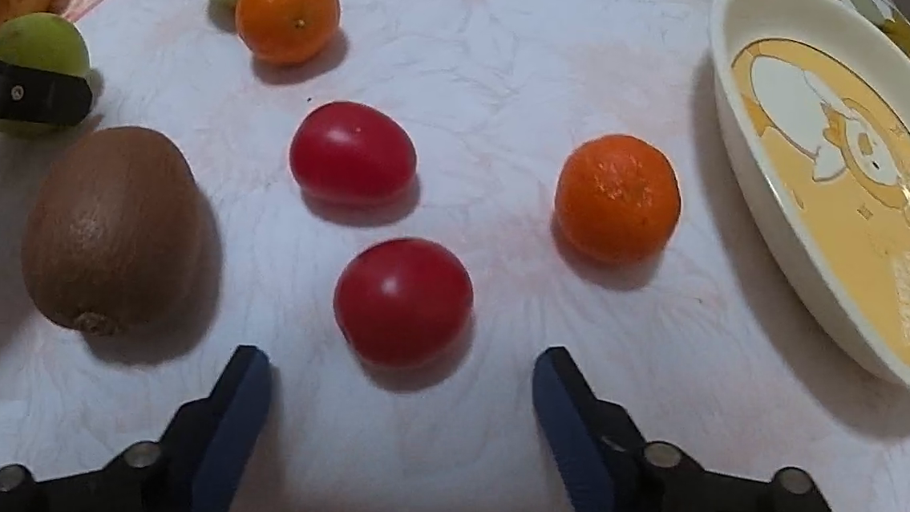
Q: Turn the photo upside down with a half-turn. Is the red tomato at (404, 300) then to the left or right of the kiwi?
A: Left
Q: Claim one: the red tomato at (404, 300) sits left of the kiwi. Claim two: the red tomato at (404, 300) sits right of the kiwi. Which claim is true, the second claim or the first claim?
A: The second claim
